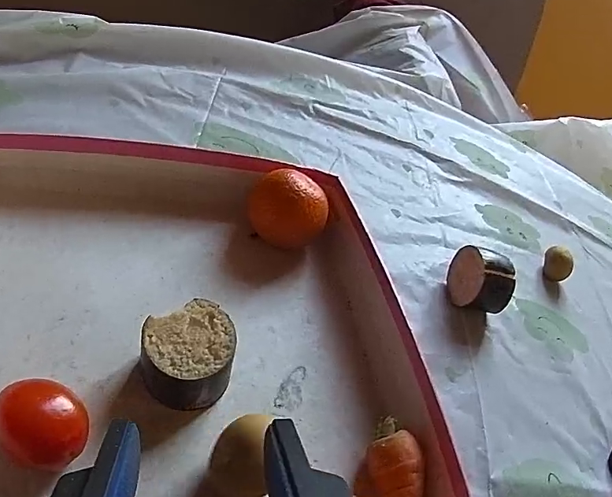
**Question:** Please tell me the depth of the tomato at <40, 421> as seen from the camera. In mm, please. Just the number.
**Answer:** 114

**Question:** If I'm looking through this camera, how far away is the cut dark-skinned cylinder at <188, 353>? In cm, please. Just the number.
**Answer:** 15.1

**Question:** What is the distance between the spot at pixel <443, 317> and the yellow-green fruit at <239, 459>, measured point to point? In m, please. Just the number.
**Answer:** 0.158

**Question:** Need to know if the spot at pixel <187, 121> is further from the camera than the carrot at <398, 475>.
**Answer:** Yes.

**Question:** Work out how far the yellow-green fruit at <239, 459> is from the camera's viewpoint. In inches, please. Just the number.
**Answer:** 5.3

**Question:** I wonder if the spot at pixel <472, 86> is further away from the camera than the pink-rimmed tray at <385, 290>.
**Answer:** Yes.

